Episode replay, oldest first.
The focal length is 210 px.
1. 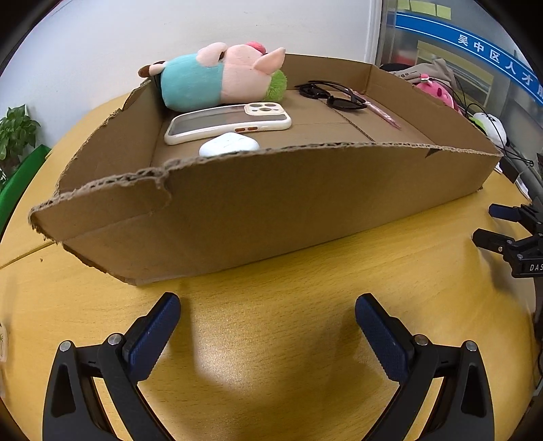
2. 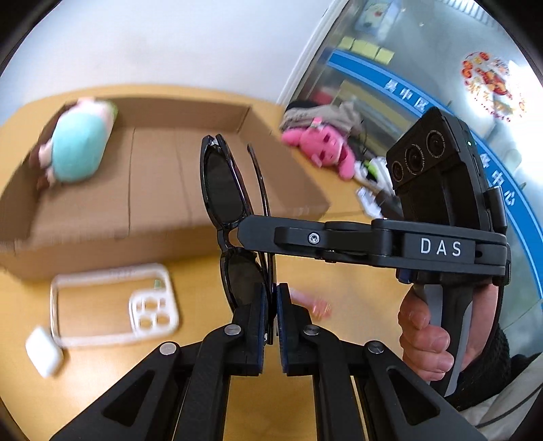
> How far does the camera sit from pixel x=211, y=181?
Roughly 0.120 m from the viewpoint.
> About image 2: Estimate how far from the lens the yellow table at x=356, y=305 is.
It's about 0.307 m away.
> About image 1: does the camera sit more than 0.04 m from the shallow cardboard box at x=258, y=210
Yep
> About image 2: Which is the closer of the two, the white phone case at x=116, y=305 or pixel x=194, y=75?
That would be the white phone case at x=116, y=305.
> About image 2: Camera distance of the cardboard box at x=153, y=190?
That's 0.274 m.
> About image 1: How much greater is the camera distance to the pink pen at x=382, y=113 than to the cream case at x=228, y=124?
0.069 m behind.
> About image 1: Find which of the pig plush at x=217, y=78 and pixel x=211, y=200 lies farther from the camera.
the pig plush at x=217, y=78
